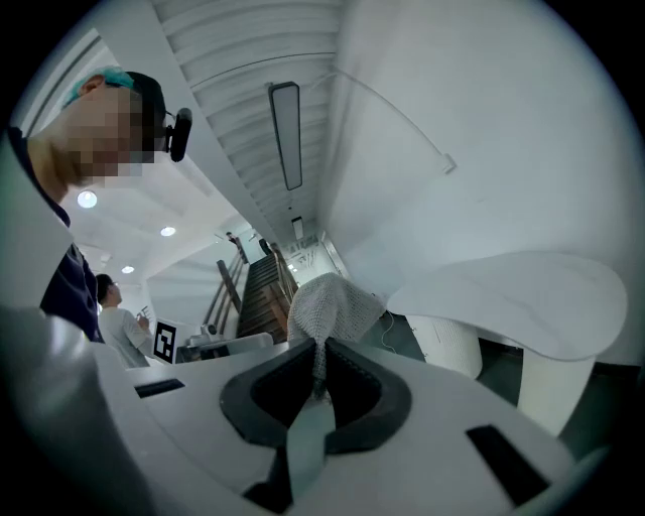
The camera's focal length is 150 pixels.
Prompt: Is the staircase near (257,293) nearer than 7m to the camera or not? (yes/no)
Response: yes

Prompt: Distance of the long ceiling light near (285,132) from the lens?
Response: about 1.0m

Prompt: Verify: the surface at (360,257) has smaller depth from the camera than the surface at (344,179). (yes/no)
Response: no

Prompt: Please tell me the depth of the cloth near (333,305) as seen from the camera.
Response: about 0.1m

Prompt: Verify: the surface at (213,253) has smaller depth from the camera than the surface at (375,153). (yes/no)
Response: no

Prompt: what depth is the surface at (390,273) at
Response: about 1.8m

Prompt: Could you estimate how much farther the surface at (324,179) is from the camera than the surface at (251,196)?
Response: about 0.4m

